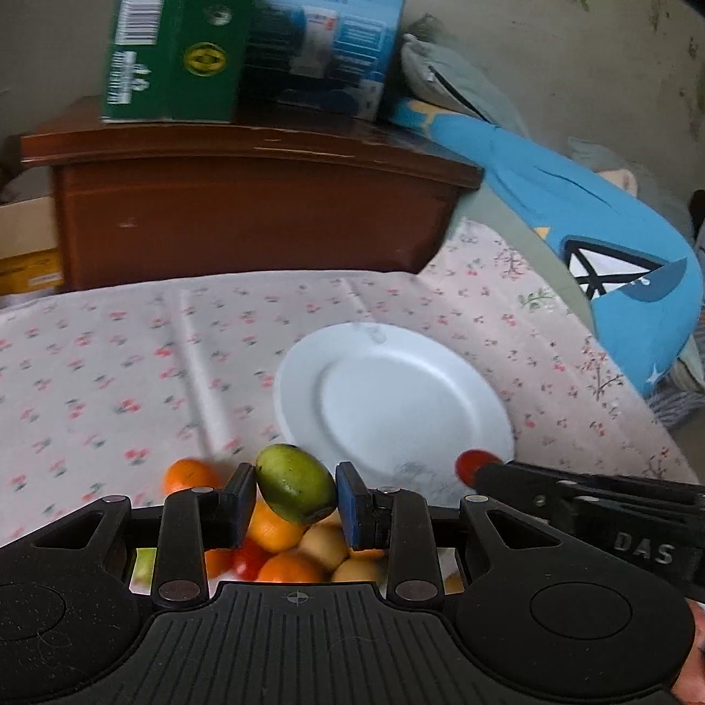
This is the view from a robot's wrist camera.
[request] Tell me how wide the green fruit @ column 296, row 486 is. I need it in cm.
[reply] 2.5 cm.
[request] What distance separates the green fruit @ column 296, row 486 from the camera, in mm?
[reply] 141 mm.
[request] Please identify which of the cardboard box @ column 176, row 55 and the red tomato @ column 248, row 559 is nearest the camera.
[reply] The red tomato.
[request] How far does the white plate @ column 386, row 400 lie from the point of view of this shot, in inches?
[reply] 12.9 in.
